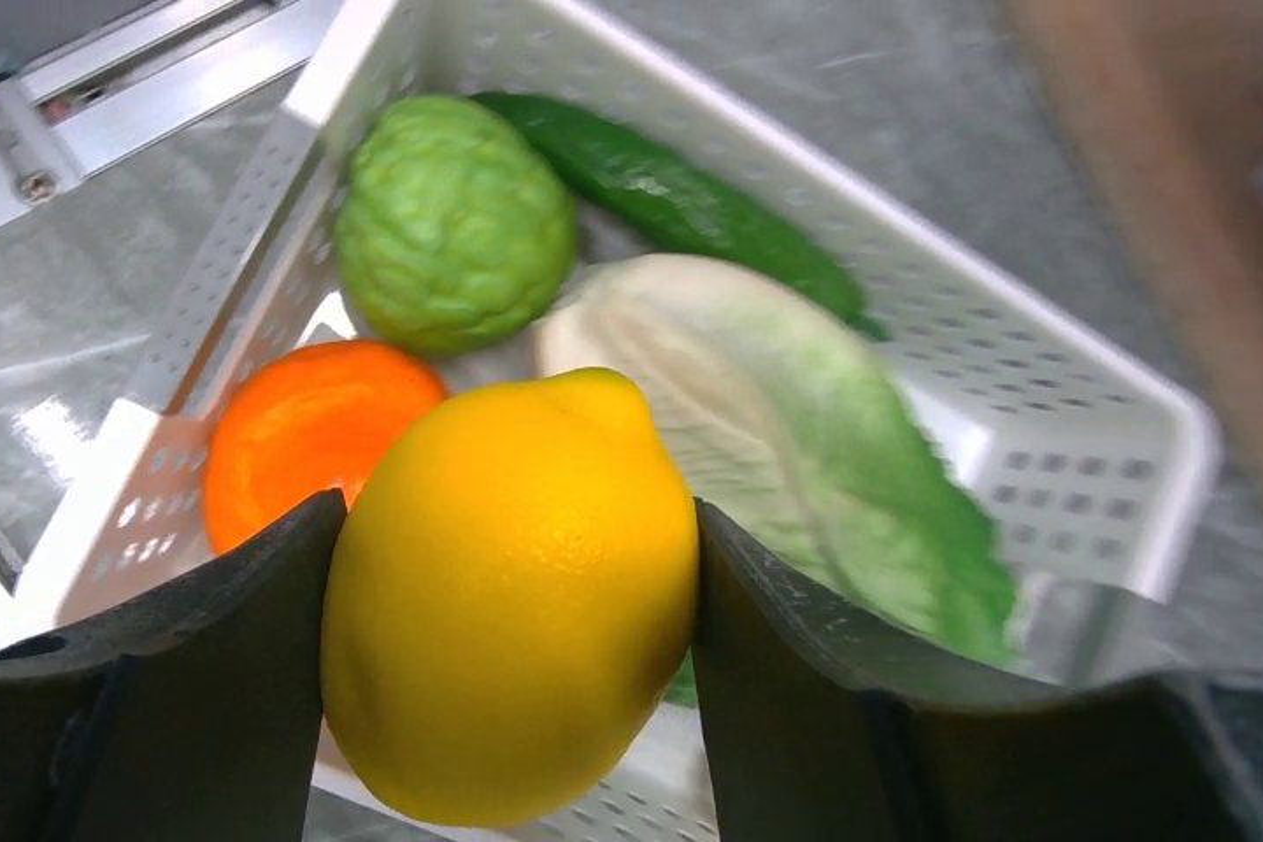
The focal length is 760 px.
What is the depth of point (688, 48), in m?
0.294
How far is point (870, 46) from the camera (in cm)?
31.1
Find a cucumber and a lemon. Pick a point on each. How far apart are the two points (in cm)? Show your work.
Cucumber: pixel (693, 214), depth ~ 22.8 cm
Lemon: pixel (511, 595), depth ~ 10.9 cm
Difference in the image plane ~ 10.0 cm
Depth difference = 22.8 - 10.9 = 11.9 cm
Straight-line distance = sqrt(difference in the image plane**2 + depth difference**2) = sqrt(10.0**2 + 11.9**2) = 15.5 cm
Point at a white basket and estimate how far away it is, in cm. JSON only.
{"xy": [1074, 439], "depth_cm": 27.6}
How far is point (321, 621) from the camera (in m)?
0.120
